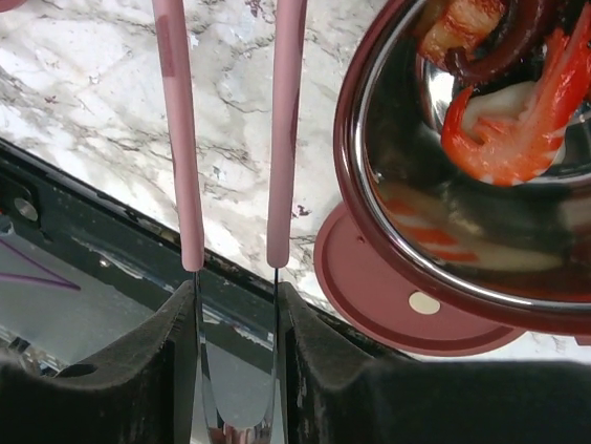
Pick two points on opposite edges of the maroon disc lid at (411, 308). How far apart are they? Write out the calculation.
True size ≈ 14.0 cm
Edges: (316, 242), (476, 354)
Size in the image = √((476 - 316)² + (354 - 242)²) = 195 px
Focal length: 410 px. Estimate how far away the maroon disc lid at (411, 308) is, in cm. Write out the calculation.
Depth = focal length · true size / size in the image = 410 · 14.0 / 195 = 29.4 cm
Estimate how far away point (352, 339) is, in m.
0.37
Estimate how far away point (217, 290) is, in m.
0.41
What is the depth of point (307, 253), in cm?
32.4
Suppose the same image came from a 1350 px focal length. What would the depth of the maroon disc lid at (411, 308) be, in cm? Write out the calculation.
Depth = focal length · true size / size in the image = 1350 · 14.0 / 195 = 96.9 cm
